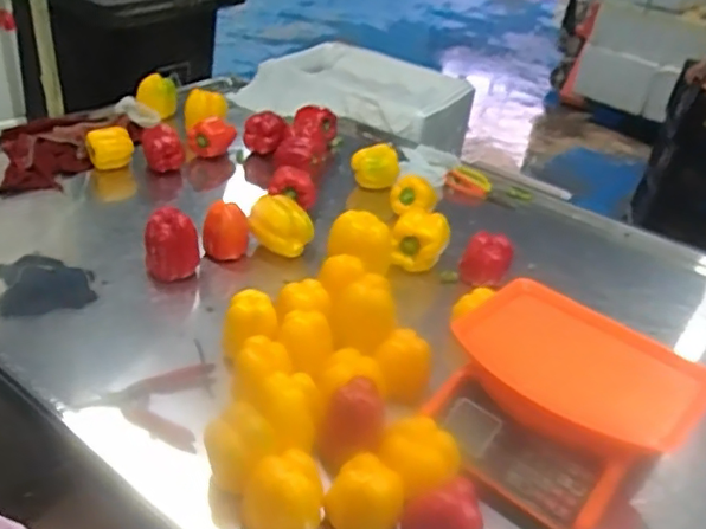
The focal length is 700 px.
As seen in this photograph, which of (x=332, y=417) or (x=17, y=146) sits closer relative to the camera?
(x=332, y=417)

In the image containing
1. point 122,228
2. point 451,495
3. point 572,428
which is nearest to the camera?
point 451,495

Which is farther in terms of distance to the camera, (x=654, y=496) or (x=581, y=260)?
(x=581, y=260)

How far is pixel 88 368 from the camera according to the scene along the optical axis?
2.983ft

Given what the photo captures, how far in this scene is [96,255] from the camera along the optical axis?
3.714ft

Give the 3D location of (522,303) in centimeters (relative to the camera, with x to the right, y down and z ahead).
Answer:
(21.8, 5.2, 92.2)

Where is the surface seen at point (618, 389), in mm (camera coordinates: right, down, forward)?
(302, 144, 814)

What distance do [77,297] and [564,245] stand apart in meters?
0.865

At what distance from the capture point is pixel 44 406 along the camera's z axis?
0.810 meters

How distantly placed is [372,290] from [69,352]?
42.3 cm

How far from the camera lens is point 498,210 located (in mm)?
1374

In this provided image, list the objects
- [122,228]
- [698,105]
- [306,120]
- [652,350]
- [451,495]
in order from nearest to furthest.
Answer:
1. [451,495]
2. [652,350]
3. [122,228]
4. [306,120]
5. [698,105]

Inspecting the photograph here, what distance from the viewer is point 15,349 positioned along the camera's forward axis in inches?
35.45

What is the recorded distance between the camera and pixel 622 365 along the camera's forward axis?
84.7 cm

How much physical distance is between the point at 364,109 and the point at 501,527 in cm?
111.0

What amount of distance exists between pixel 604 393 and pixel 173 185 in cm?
90.0

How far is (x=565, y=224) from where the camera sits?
1.379 m

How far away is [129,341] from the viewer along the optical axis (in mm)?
974

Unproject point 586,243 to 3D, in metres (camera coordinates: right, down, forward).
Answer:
(0.433, -0.038, 1.340)

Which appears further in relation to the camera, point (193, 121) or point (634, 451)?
point (193, 121)

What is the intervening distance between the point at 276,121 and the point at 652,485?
39.77 inches

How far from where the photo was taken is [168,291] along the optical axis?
3.555ft

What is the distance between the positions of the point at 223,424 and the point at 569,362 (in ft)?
1.348
